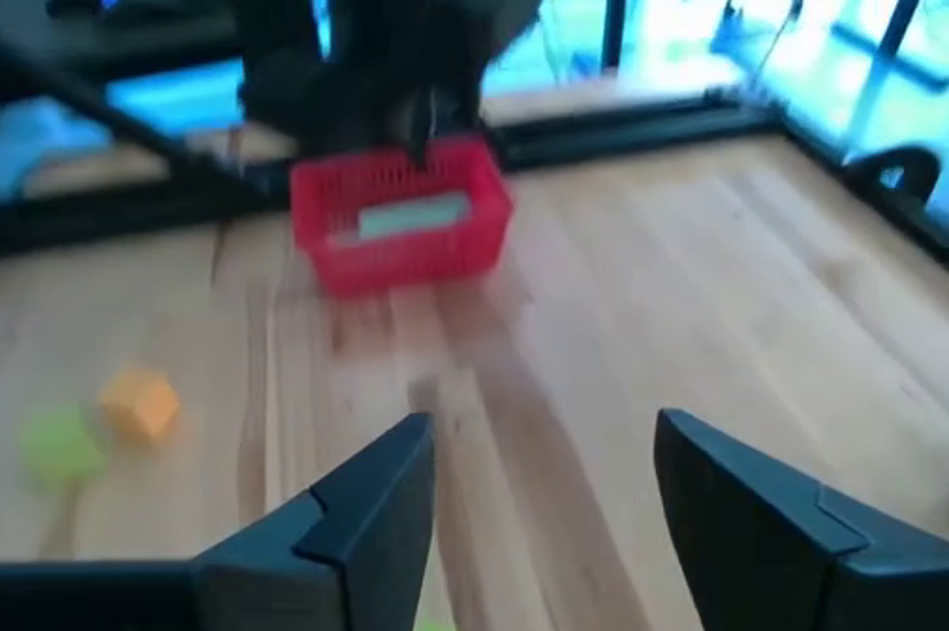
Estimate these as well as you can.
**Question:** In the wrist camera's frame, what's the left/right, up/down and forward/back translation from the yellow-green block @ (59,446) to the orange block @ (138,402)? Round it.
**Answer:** Right: 4 centimeters / up: 2 centimeters / forward: 1 centimeter

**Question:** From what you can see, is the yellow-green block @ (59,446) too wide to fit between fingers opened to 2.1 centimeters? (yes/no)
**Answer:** Yes

